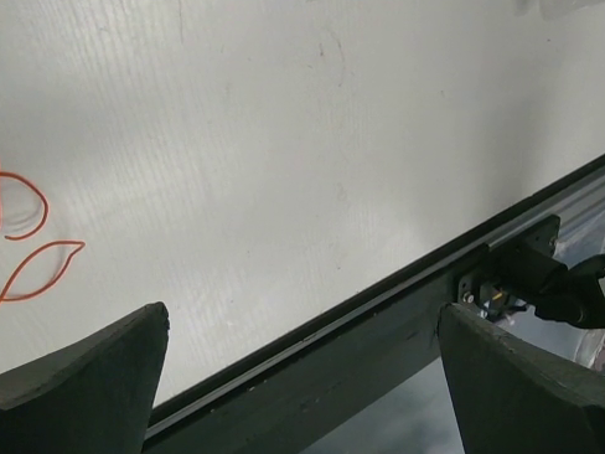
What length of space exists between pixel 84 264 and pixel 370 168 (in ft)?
0.792

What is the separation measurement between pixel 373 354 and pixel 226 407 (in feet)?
0.583

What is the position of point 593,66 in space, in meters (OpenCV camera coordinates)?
(0.337, -0.185, 0.567)

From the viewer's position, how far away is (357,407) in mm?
550

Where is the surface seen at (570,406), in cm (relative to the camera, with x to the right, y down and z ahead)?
(4.1, 2.7, 7.1)

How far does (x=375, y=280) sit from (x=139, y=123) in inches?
11.02

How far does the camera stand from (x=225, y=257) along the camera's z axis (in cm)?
37.6

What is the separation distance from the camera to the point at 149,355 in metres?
0.129

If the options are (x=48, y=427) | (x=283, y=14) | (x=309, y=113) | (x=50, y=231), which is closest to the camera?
(x=48, y=427)

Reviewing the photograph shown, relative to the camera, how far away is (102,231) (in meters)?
0.315

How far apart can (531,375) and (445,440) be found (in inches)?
28.76

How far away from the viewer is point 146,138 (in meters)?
0.309

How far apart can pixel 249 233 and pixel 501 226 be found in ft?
1.149

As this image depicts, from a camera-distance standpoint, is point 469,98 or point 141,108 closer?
point 141,108

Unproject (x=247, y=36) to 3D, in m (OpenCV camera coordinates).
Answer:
(-0.036, -0.123, 0.322)

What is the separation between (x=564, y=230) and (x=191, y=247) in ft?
1.820

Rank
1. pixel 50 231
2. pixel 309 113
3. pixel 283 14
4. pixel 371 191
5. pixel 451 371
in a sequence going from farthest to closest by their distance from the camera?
pixel 371 191
pixel 309 113
pixel 283 14
pixel 50 231
pixel 451 371

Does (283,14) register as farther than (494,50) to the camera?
No

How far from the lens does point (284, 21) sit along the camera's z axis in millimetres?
333

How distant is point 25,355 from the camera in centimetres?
31.4

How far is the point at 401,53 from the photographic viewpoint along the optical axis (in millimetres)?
399

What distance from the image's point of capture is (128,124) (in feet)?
0.984
